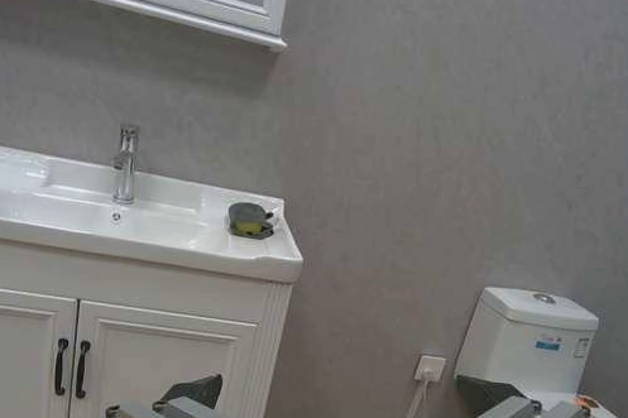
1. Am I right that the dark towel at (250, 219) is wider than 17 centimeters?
No.
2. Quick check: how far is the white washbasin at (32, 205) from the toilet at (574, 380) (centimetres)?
About 155.9 centimeters.
